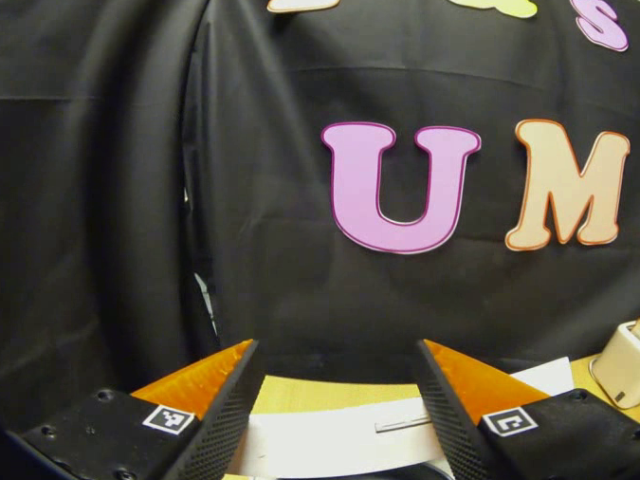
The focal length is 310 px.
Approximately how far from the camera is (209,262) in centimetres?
61.6

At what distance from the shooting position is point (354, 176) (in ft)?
1.826

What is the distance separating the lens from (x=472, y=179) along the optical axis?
1.625 ft

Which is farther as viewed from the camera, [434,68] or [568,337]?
[568,337]

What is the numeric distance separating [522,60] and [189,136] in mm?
687

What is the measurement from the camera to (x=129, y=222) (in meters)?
0.453

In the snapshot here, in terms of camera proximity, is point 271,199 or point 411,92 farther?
point 271,199

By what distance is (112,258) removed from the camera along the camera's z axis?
424 millimetres

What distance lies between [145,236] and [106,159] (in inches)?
6.75

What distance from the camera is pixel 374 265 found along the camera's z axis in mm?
594

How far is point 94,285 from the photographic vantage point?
0.377 metres

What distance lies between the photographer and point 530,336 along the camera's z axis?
1.868 feet

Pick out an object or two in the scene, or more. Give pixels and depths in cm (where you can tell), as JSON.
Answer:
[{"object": "cream two-slot toaster", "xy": [635, 361]}, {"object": "pale wooden table", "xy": [296, 393], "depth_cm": 54.4}]

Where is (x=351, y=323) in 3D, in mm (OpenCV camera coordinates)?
(65, 208, 632)

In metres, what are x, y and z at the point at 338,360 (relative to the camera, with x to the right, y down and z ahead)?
(0.038, 0.325, 0.664)

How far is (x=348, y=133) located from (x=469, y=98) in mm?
245

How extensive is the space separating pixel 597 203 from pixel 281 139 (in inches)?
27.41

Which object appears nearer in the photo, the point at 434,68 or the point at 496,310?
the point at 434,68
